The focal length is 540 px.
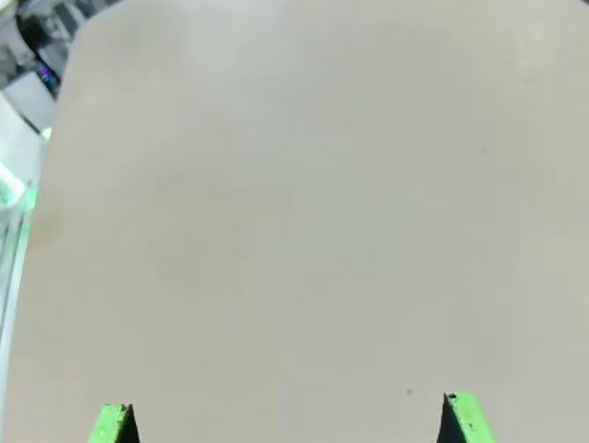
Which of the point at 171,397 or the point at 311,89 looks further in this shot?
the point at 311,89

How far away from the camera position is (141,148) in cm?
52.2

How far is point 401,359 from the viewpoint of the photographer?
0.929 ft

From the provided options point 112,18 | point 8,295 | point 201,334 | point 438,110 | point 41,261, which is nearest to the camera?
point 201,334

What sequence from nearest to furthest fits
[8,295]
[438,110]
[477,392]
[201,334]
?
[477,392] → [201,334] → [438,110] → [8,295]

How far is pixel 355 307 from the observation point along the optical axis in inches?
12.48

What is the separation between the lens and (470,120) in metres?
0.395

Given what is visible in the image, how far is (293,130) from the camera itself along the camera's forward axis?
456 millimetres

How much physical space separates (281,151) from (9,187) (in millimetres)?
577

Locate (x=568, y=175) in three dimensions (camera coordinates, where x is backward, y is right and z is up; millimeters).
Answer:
(-330, 182, 33)

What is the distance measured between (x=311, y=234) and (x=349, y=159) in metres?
0.074

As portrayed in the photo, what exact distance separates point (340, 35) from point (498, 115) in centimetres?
22.0

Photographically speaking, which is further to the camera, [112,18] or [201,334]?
[112,18]

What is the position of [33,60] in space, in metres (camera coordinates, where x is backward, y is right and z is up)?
(-2.216, -1.169, 0.757)

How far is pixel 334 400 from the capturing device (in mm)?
281

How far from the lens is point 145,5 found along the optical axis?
2.762ft

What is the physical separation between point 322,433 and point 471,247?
0.141 metres

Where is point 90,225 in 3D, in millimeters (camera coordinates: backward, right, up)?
(-466, -182, -1)

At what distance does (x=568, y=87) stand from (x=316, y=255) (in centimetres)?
24.3

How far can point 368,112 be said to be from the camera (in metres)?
0.440

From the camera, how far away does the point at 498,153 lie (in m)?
0.363

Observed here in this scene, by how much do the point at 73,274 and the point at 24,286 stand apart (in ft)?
0.197

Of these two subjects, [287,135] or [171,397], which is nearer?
[171,397]
